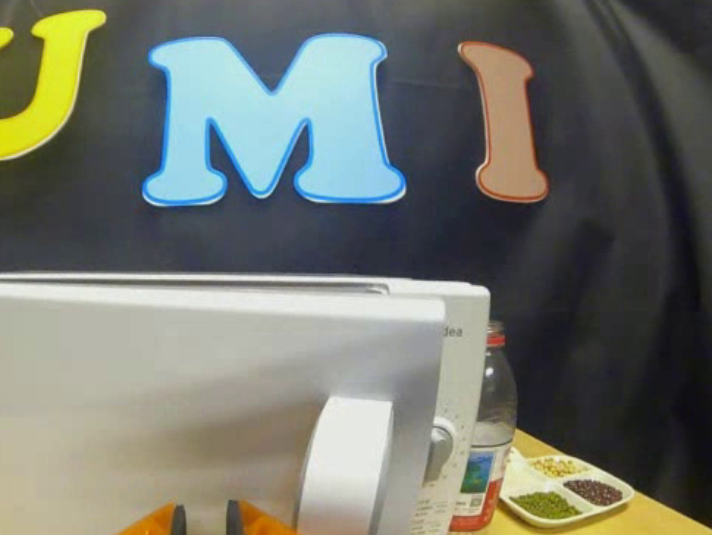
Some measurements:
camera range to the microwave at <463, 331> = 0.305 metres.
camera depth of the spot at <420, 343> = 0.146 metres.
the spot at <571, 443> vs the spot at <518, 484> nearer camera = The spot at <518, 484>.
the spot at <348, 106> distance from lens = 0.660 metres.
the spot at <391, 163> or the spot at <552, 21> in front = The spot at <391, 163>.
